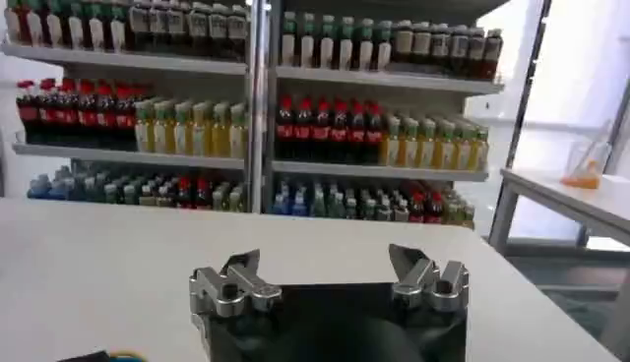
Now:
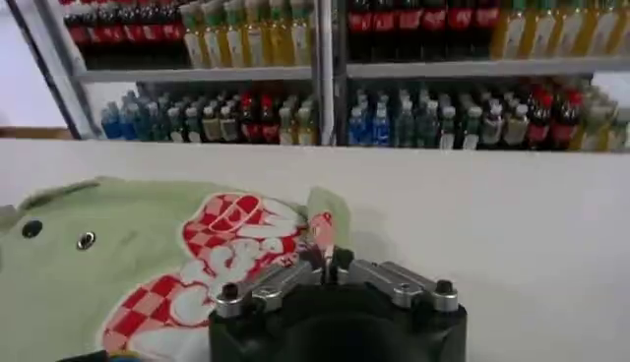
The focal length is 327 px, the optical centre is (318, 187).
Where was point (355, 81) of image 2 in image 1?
[279, 174]
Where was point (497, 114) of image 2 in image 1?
[387, 206]
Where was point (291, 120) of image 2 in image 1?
[223, 202]
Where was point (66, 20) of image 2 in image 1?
[19, 100]
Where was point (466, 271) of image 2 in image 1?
[325, 274]
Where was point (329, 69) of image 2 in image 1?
[258, 162]
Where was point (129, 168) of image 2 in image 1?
[105, 220]
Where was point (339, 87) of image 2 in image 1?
[265, 177]
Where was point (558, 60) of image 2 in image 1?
[424, 170]
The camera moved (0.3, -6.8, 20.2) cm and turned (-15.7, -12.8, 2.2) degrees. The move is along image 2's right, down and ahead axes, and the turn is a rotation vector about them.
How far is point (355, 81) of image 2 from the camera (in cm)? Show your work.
Same point in image 1: (279, 174)
Lens distortion: small
Corrected for the turn = (279, 174) rotated by (15.7, 12.8, -2.2) degrees = (350, 81)
Disparity in x = 350 - 355 = -5 px, too small to triangulate
Depth by eye ~ 125.5 cm
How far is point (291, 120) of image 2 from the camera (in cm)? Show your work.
Same point in image 1: (223, 202)
Lens distortion: small
Corrected for the turn = (223, 202) rotated by (15.7, 12.8, -2.2) degrees = (297, 114)
Disparity in x = 297 - 291 = 6 px, too small to triangulate
Depth by eye ~ 116.3 cm
